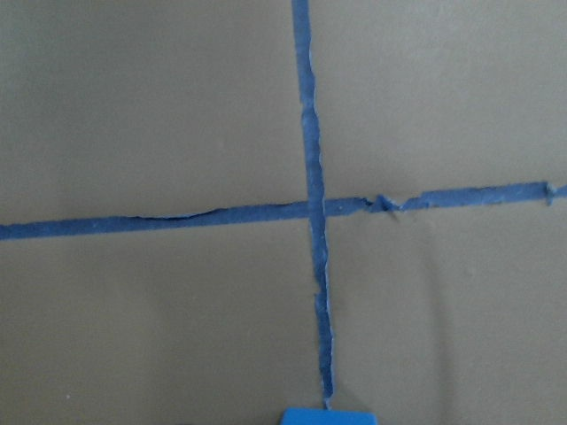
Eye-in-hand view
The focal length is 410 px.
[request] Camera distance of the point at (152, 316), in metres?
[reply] 0.243 metres
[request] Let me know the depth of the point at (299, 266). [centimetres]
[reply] 23.5 centimetres
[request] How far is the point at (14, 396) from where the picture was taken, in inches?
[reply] 9.8 inches
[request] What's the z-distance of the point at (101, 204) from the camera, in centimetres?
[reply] 25.1 centimetres
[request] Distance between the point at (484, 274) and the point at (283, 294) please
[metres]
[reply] 0.111 metres
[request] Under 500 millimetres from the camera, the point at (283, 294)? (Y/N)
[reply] Y
